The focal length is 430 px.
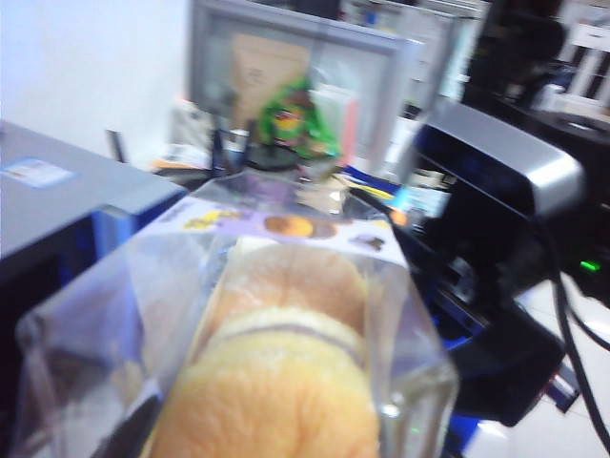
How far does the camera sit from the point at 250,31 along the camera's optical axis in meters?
1.206

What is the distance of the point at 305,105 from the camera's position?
1.066 m

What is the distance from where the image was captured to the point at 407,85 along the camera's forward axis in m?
1.147

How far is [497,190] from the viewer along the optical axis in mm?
197

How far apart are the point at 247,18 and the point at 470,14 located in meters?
1.924

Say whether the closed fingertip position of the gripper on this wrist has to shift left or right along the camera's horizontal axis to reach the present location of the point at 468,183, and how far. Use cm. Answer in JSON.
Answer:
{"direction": "right", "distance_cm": 8.4}

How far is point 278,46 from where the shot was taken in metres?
1.118

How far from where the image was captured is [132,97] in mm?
977

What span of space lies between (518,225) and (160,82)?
3.359 ft

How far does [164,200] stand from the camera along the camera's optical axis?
1.473 ft

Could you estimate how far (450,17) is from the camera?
227.7 cm

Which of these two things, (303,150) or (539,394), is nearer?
(539,394)

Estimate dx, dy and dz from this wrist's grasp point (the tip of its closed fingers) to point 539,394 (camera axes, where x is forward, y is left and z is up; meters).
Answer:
(0.108, -0.115, -0.039)

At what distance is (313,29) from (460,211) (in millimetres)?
1037

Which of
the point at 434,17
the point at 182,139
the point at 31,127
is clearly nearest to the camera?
the point at 31,127

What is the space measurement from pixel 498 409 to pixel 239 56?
3.724ft

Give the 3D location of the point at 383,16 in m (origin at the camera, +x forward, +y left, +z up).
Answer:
(2.315, -0.375, 1.136)

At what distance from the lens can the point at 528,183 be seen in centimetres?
18.0

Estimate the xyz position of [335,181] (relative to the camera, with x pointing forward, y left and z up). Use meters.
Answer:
(0.989, -0.052, 0.111)

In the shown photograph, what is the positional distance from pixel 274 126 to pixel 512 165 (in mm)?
928

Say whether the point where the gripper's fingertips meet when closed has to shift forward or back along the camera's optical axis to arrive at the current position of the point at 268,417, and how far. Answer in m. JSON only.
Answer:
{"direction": "back", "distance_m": 0.042}

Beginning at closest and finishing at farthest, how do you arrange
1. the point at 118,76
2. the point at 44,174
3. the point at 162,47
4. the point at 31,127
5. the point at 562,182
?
the point at 562,182, the point at 44,174, the point at 31,127, the point at 118,76, the point at 162,47

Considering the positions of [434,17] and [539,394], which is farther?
[434,17]

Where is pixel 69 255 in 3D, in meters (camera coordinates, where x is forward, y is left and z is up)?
(0.398, 0.223, -0.023)

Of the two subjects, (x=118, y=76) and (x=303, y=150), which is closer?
(x=118, y=76)

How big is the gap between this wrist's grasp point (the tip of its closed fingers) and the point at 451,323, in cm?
16.6

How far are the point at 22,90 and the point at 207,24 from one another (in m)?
0.649
